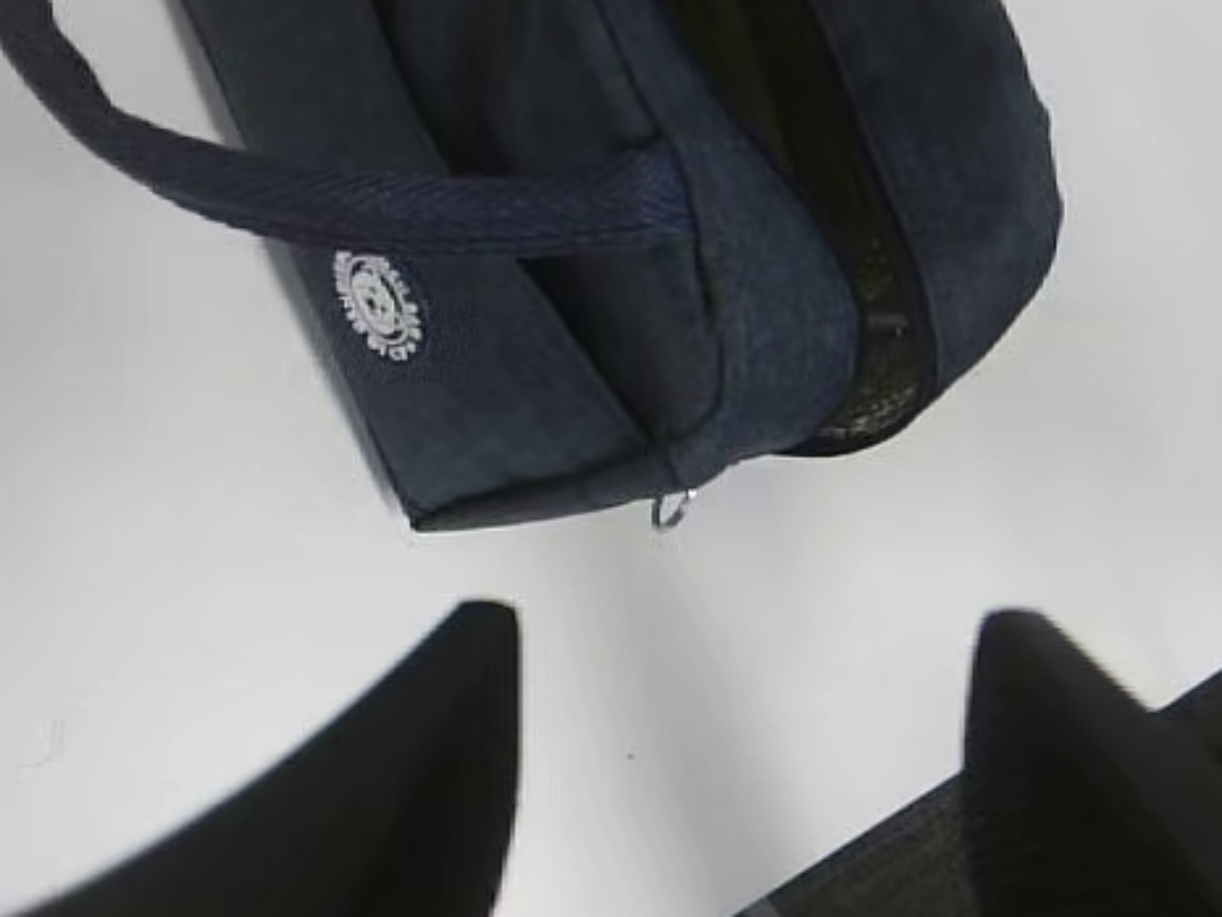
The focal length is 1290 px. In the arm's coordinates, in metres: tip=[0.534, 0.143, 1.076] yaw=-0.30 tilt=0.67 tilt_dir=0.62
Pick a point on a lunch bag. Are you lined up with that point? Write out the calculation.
Lunch bag: pixel (645, 164)
Going straight down, the gripper lands at: (298, 614)
Error right in the picture: about 0.031 m
Error up in the picture: about 0.090 m
Picture right, in the arm's axes = (cos(yaw), sin(yaw)) = (cos(-0.30), sin(-0.30)) = (0.955, -0.296)
Picture up, in the arm's axes = (-sin(yaw), cos(yaw)) = (0.296, 0.955)
Move = error right * picture right + error up * picture up = 0.031 * (0.955, -0.296) + 0.090 * (0.296, 0.955) = (0.056, 0.077) m
Goal = tip + move = (0.534, 0.143) + (0.056, 0.077) = (0.590, 0.220) m
Length of the move = sqrt(0.056^2 + 0.077^2) = 0.095 m
Lined up (within 0.02 m)? 0.095 >= 0.02, so no
